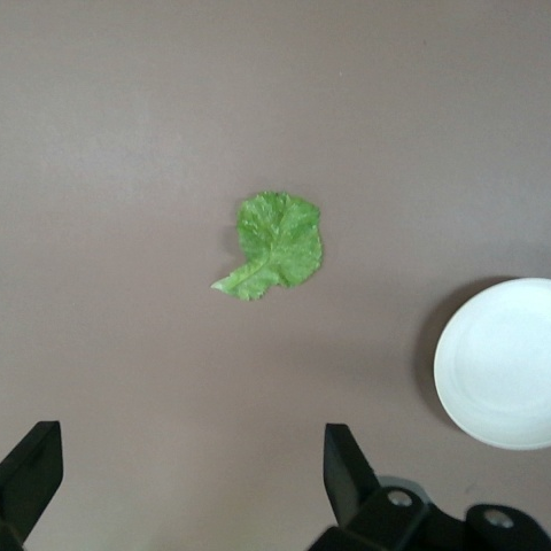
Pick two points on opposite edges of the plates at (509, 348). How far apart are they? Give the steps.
Real size ≈ 22.1 cm
Endpoints: (509, 281), (509, 448)
Size in the image = 448 - 281 = 167 px
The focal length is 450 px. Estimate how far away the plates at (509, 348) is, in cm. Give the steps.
Depth = focal length × real size / size in the image = 450 × 22.1 / 167 = 59.6 cm
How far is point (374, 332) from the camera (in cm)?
60.3
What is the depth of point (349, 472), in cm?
11.8
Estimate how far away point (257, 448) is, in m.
0.644
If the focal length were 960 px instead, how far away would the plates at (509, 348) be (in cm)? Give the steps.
Depth = focal length × real size / size in the image = 960 × 22.1 / 167 = 127.0 cm
